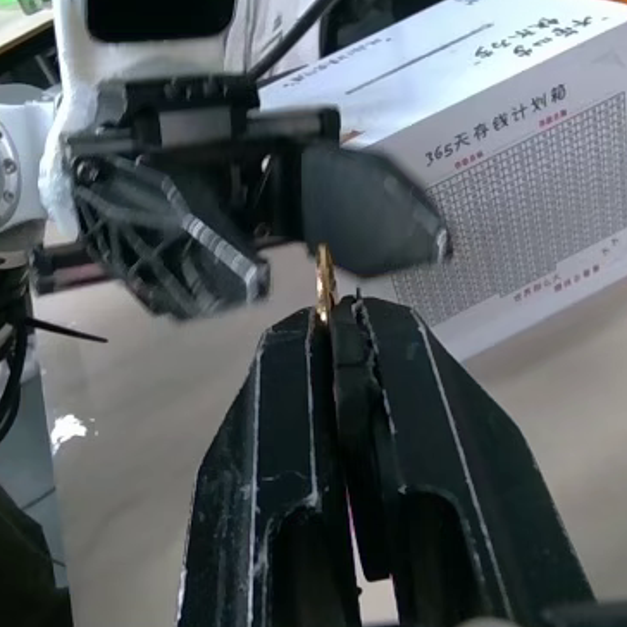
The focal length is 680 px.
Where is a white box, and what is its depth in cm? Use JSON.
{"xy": [505, 93], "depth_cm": 29.0}
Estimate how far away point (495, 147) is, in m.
0.301
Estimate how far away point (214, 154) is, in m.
0.171
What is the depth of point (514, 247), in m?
0.330
